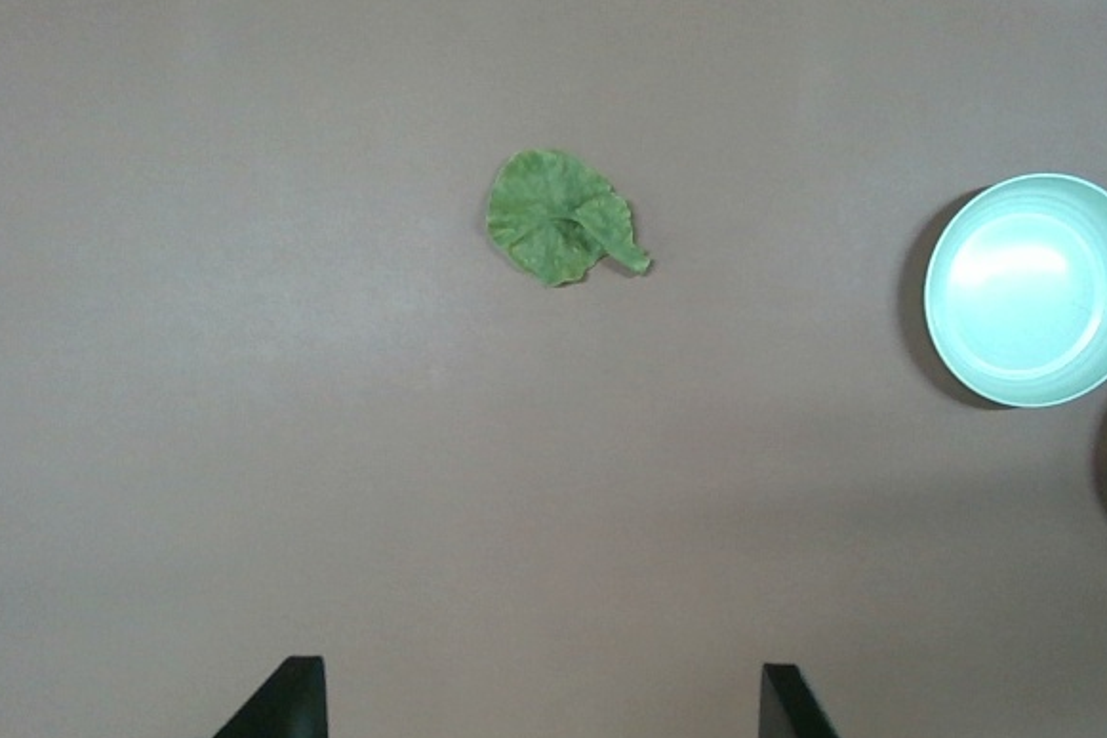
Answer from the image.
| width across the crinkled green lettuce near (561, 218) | 12.3cm |
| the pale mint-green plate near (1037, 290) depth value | 64.8cm |
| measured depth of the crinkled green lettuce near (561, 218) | 63.5cm |
